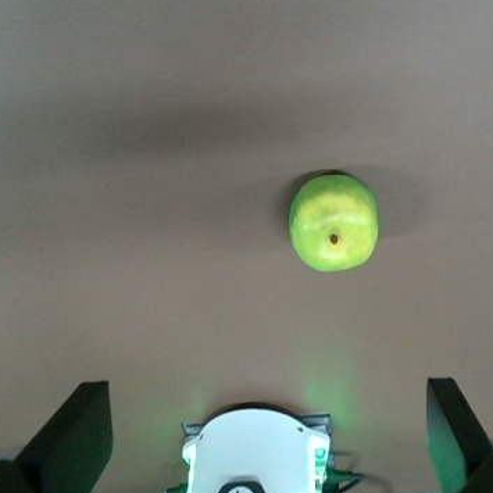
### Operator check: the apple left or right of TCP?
Right.

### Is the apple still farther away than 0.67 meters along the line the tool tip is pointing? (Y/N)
N.

